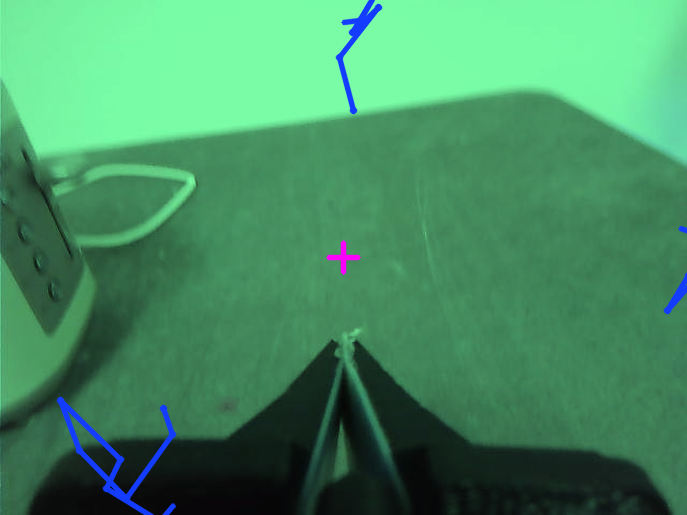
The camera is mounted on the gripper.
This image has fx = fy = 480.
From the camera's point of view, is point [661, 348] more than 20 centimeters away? Yes
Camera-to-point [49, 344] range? 29.1 centimeters
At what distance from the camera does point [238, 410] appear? 29.0 centimeters
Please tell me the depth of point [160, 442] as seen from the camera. 5.8 centimeters
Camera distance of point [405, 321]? 34.3 centimeters
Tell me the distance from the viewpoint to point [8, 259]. 26.2 centimeters
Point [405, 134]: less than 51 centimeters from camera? No
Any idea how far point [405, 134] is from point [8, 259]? 50.2 centimeters
